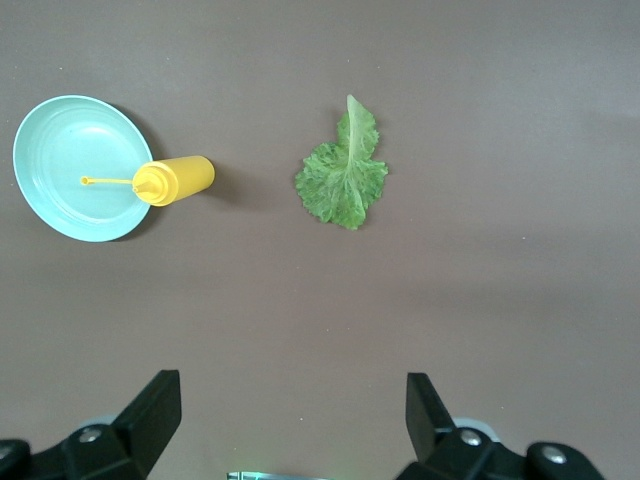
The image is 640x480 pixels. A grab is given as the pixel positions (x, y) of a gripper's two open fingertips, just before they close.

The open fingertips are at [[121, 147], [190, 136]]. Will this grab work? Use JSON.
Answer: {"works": false, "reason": "misses"}

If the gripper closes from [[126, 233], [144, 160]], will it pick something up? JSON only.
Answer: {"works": false, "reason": "slips"}

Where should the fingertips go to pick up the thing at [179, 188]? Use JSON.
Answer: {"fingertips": [[154, 152], [173, 211]]}

